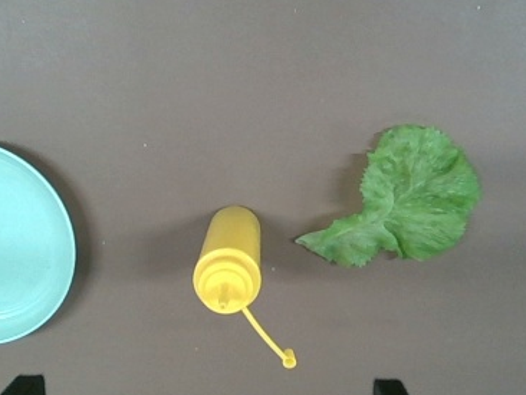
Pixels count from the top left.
**Question:** Based on the image, should the gripper go left or right to approach the green lettuce leaf at (421, 186)?
**Answer:** right

**Question:** in the image, relative to the green lettuce leaf at (421, 186), is the yellow squeeze bottle at (226, 276) left or right?
**Answer:** left

**Question:** Does a forward translation of 20 cm carry the gripper's fingertips past the point level with the green lettuce leaf at (421, 186)? Answer yes or no.
**Answer:** no

